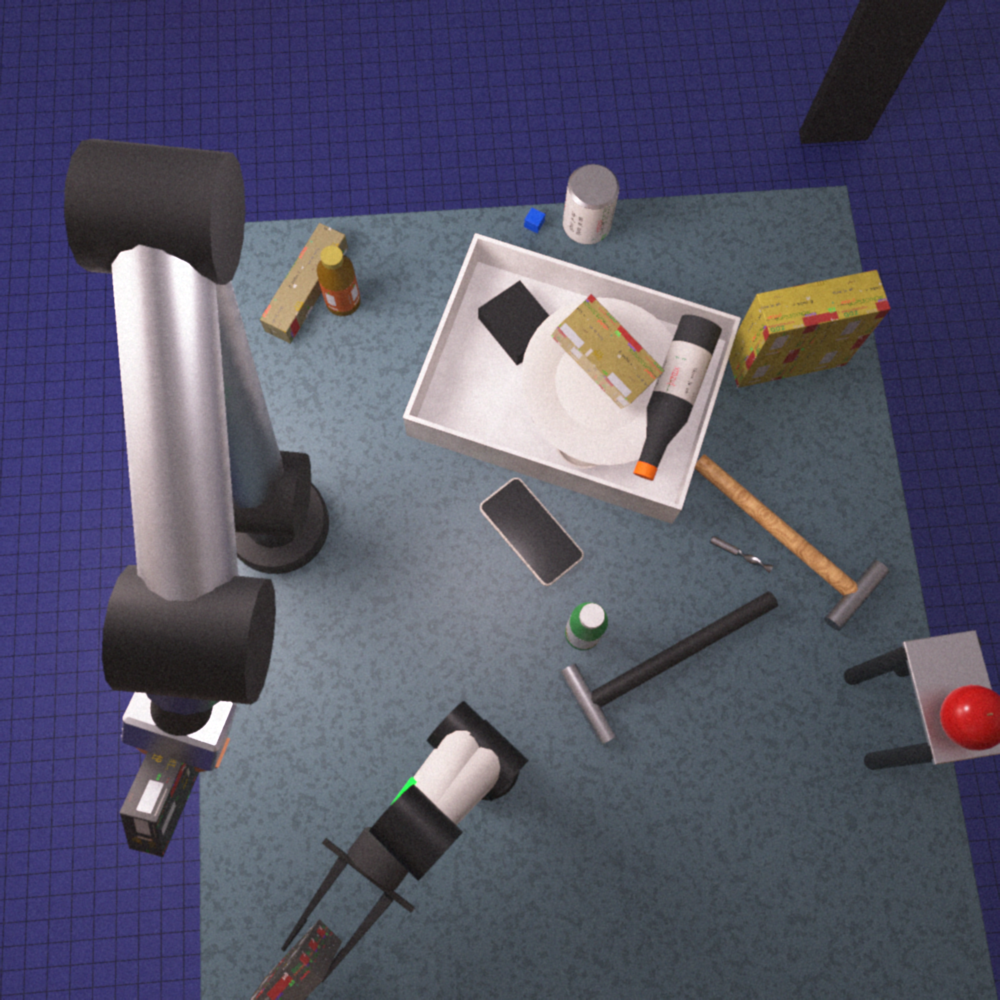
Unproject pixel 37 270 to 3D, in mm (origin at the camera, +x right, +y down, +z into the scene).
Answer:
(-1061, -527, 2574)

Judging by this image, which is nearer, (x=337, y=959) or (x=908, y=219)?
(x=337, y=959)

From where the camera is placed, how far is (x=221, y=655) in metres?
0.92

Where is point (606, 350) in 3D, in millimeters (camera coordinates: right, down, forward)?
(143, -200, 1503)

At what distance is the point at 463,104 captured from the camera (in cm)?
271.6

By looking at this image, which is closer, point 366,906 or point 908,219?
point 366,906

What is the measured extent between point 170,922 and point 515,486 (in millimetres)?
1233

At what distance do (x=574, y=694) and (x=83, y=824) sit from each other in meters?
1.25

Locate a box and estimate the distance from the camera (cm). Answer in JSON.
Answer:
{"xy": [607, 352], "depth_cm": 150.3}

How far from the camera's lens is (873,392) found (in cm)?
164.9

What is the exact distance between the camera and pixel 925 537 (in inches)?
95.93

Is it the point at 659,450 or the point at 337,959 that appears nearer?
the point at 337,959

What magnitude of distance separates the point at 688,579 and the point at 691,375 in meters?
0.28

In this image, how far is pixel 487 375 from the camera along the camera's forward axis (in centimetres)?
164.2

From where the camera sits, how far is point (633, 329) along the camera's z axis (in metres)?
1.60

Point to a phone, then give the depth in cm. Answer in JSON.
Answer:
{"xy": [531, 531], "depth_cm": 157.3}

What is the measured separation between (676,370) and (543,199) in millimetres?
1243

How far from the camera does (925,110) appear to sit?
8.973 feet

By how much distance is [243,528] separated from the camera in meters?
1.39
